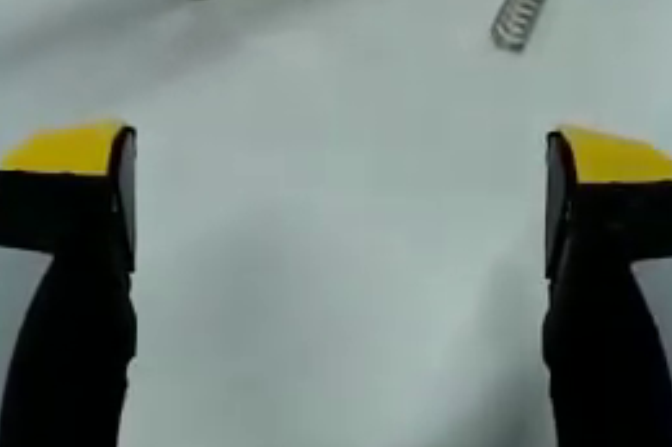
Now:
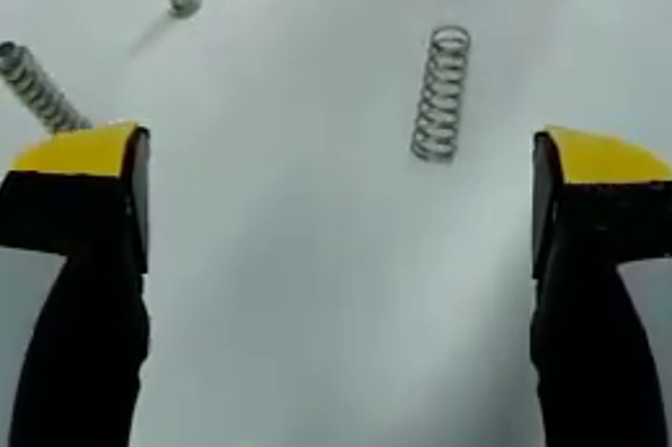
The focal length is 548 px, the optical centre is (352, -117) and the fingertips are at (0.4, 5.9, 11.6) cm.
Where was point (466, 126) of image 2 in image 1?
[537, 33]
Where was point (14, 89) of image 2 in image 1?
out of view
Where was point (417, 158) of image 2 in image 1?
[493, 45]
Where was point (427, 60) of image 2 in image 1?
out of view
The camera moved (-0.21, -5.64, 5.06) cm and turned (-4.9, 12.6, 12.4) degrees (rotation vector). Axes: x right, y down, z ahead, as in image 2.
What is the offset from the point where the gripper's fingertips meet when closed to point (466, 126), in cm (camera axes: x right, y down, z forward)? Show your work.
Same point in image 1: (537, 33)
Lens distortion: too large to triangulate
Depth by eye: about 17.7 cm
Right of the camera: about 4.0 cm
Down from the camera: about 8.6 cm
Offset = (right, down, depth) - fingertips = (4.0, 8.6, 17.7) - (0.4, 5.9, 11.6) = (3.6, 2.7, 6.1) cm
Between the fingers? no
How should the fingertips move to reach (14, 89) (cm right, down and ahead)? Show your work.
Same point in image 1: out of view, so can't triangulate
Depth by eye: about 16.0 cm
Right of the camera: about -12.2 cm
Down from the camera: about 7.4 cm
Offset = (right, down, depth) - fingertips = (-12.2, 7.4, 16.0) - (0.4, 5.9, 11.6) = (-12.6, 1.5, 4.4) cm
Between the fingers? no
